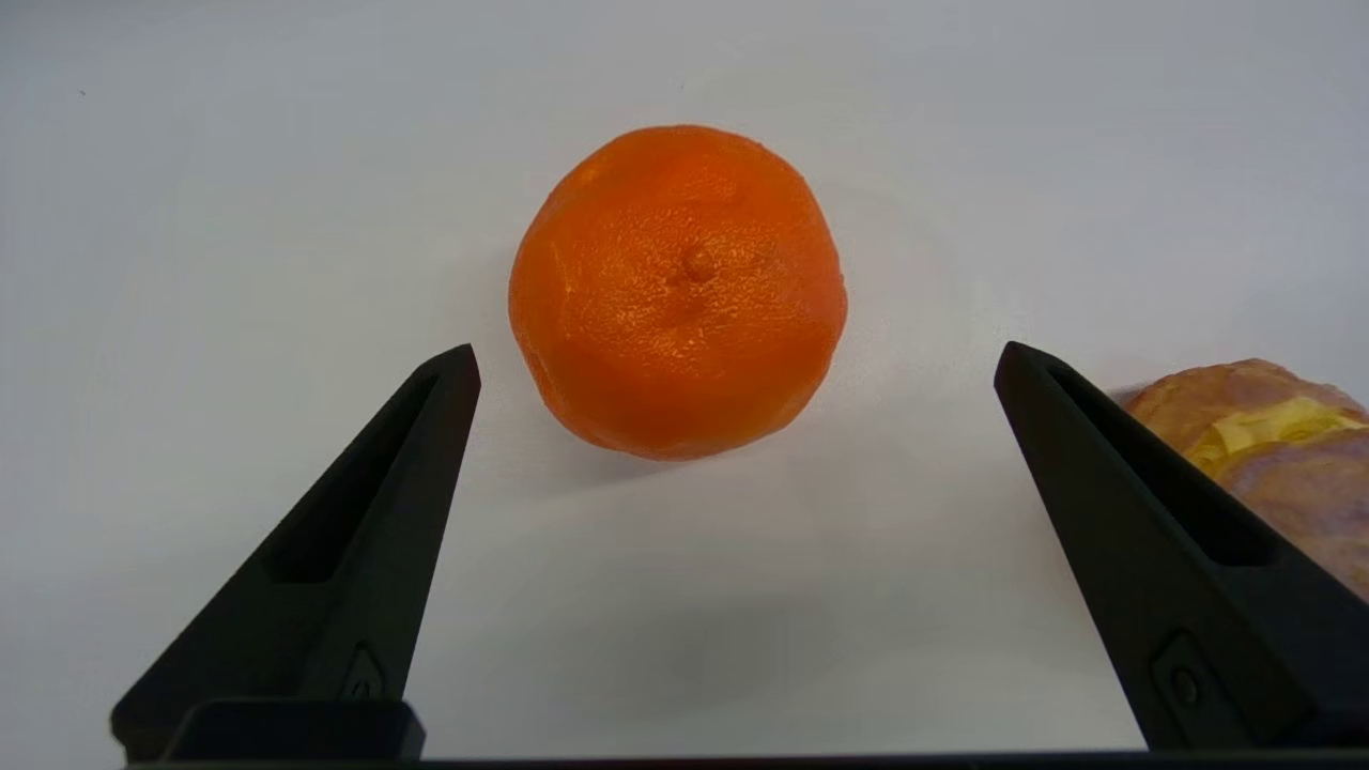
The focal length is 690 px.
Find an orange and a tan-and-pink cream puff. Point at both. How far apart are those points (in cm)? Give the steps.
Orange: pixel (679, 289), depth ≈ 13.0 cm
Tan-and-pink cream puff: pixel (1262, 449), depth ≈ 15.5 cm
Difference in the image plane ≈ 13.6 cm
Depth difference = 15.5 − 13.0 = 2.5 cm
Straight-line distance = √(difference in the image plane² + depth difference²) = √(13.6² + 2.5²) = 13.8 cm
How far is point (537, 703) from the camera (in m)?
0.19
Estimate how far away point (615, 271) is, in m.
0.13
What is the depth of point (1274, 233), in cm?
21.0
